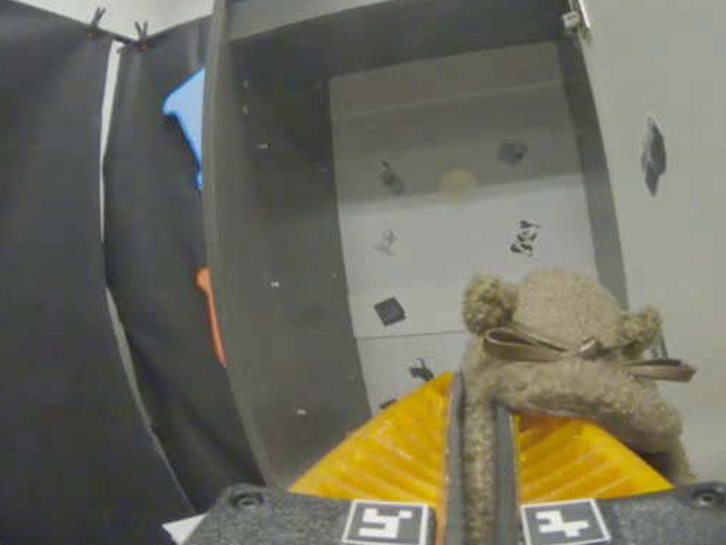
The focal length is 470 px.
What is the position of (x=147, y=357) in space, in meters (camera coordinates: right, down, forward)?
(-0.520, 0.249, 1.006)

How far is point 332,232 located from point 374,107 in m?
0.219

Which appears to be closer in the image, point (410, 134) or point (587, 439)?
point (587, 439)

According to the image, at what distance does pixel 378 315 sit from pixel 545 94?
42.4cm

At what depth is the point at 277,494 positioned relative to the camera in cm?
8.1

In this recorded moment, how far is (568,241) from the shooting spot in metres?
0.567

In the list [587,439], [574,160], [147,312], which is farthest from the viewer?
[147,312]

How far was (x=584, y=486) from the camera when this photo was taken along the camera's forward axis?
0.273ft

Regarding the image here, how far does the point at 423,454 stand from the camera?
10.7cm

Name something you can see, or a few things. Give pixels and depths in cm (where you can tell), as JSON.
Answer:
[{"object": "dark grey shoe cabinet", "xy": [284, 244], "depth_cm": 53.1}, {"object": "brown ribbon bow", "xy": [522, 345]}]

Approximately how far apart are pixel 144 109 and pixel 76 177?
0.881 feet

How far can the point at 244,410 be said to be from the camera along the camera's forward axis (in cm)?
41.9

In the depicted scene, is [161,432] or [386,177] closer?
[386,177]

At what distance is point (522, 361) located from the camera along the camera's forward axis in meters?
0.126

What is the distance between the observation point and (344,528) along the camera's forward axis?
7.1 cm

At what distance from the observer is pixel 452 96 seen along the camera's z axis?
0.610 meters

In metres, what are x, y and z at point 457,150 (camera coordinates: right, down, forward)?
(0.127, -0.192, 0.611)

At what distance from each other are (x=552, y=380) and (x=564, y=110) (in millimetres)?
576
